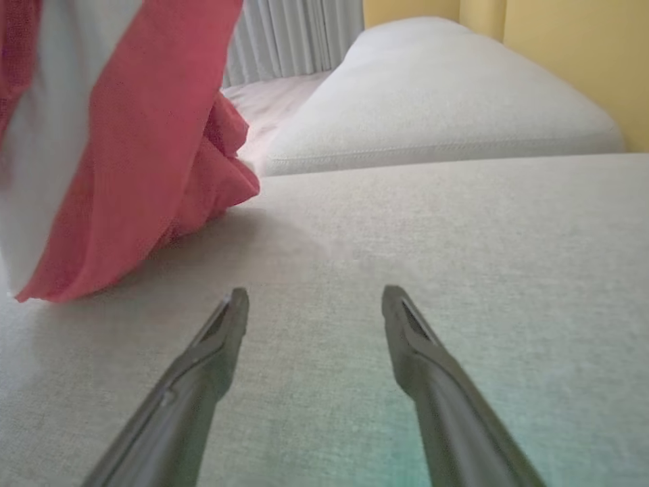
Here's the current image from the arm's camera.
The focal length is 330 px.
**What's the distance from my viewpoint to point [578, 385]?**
~13.6 centimetres

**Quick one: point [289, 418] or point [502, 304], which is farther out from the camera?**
Point [502, 304]

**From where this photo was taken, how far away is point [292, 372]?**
~15.8 centimetres

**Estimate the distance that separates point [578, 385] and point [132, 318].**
~24.0 centimetres

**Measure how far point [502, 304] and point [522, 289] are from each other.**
~1.7 centimetres

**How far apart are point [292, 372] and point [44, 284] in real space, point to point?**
~15.8 centimetres

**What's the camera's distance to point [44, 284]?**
~18.6 centimetres

